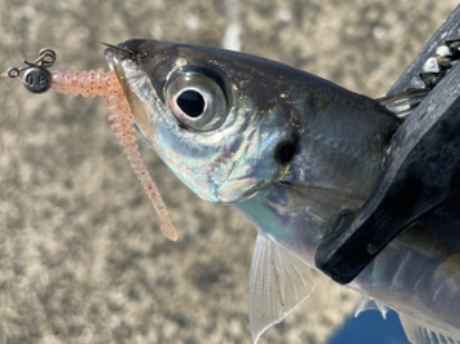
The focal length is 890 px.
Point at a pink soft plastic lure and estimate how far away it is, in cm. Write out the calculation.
Location: (118, 124)
Opposite edges: (81, 71), (176, 238)
Size in pixels = sqrt((176 - 81)^2 + (238 - 71)^2) = 192 px
Physical size: about 3.5 cm
Depth = focal length * physical size / size in pixels = 890 * 3.5 / 192 = 16.2 cm
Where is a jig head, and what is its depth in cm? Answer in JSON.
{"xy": [36, 71], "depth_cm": 15.9}
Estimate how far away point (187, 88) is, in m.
0.159
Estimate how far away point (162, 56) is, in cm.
16.2
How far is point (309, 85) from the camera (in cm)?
16.0
